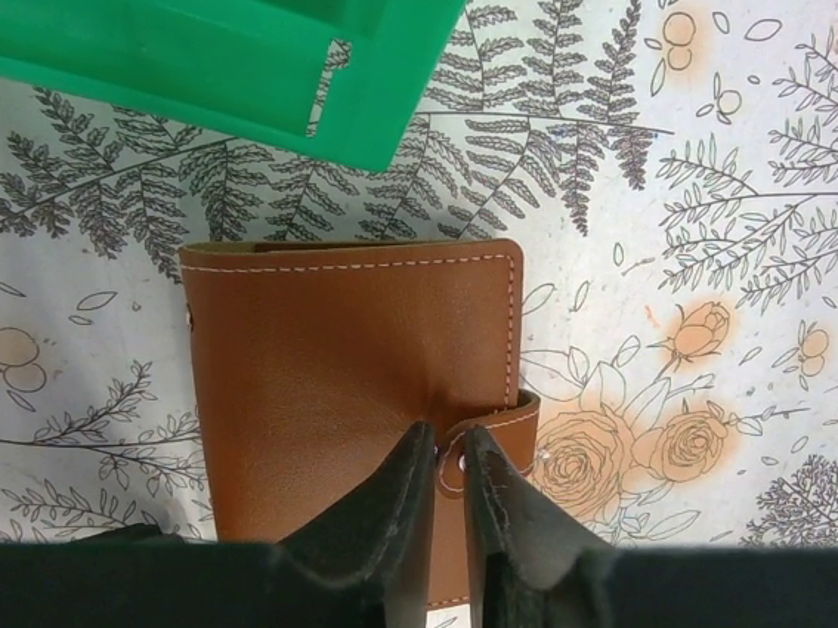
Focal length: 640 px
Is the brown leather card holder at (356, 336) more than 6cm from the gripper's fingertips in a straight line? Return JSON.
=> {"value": false}
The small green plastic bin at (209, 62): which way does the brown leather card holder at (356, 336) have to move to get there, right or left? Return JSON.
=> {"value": "left"}
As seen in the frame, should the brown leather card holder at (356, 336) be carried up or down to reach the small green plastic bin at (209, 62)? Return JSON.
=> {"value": "up"}
